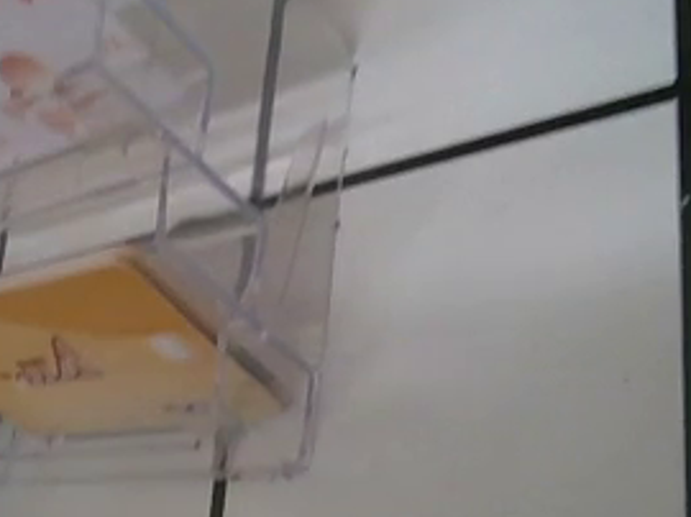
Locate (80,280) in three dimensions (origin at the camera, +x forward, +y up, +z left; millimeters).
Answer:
(191, -4, 51)

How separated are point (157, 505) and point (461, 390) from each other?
0.258 feet

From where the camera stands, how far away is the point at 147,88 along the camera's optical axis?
20.2 centimetres

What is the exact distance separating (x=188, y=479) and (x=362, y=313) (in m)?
0.055

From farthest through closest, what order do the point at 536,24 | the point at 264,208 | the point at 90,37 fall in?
the point at 264,208, the point at 536,24, the point at 90,37

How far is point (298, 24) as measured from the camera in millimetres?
264

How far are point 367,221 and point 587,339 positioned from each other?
0.059 metres

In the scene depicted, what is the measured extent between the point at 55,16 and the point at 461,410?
0.350 feet

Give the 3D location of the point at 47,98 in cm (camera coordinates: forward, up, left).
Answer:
(21.0, 3.3, 6.2)

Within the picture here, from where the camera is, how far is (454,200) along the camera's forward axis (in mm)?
216

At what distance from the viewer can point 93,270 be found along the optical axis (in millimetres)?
187

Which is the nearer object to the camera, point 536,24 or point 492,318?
point 492,318

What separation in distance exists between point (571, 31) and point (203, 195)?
0.096 meters

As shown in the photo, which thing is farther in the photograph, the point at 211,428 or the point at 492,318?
the point at 211,428

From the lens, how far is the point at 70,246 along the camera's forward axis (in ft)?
0.935

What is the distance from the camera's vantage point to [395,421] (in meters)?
0.202

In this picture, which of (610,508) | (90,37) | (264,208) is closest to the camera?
(610,508)

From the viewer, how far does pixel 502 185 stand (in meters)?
0.211

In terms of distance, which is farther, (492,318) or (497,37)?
(497,37)

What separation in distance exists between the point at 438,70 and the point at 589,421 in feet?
0.293

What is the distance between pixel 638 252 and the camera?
0.622ft

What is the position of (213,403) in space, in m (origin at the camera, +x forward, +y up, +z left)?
(0.218, -0.032, 0.029)

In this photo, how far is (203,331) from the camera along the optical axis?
0.197 m
